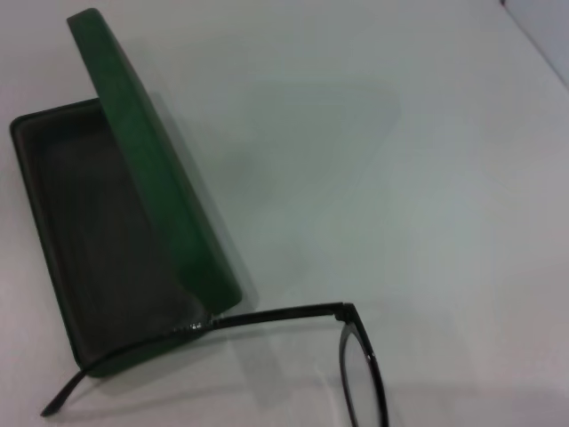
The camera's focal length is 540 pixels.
Operator: Give an estimate of the distance between point column 481, row 262 and point column 427, row 191. [centimeters] Roughly is fine. Return JSON.
Robot: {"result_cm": 6}
Operator: From where this photo was taken, how far away is point column 481, row 367? [centimeters] Roughly is fine. Return JSON.
Robot: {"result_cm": 31}
Operator: i need the depth for point column 56, row 115
[centimeters] Roughly is fine. Return JSON.
Robot: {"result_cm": 35}
Operator: I'd like to know the distance between point column 56, row 115 and point column 544, row 190. [centimeters] Roughly is fine. Return JSON.
Robot: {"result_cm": 33}
Operator: What's the range from the camera to point column 388, row 234? [centimeters] Roughly is fine. Return JSON.
Robot: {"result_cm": 35}
Operator: Tell me the distance between the camera and point column 481, row 262. [centimeters] Roughly is fine. Return JSON.
Robot: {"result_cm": 34}
Operator: What distance separates point column 427, row 191 from the camera? [centimeters] Roughly is fine. Return JSON.
Robot: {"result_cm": 37}
Operator: Between point column 481, row 367 and point column 388, row 234, what's the distance? [centimeters] Roughly is fine. Return JSON.
Robot: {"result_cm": 9}
